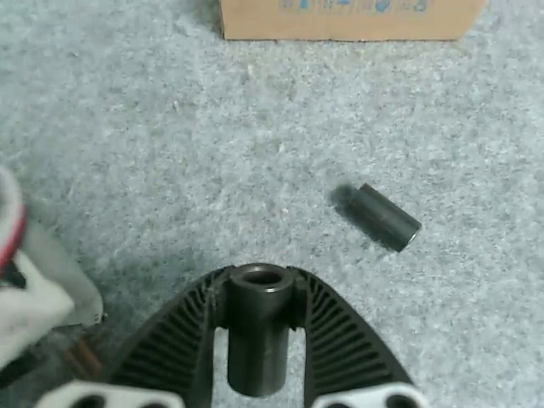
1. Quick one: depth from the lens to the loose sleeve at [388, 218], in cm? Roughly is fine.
18
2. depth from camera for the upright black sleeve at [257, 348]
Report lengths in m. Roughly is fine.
0.11
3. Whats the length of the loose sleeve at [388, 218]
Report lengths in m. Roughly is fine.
0.03
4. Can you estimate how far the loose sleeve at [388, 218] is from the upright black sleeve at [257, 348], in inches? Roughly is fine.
4
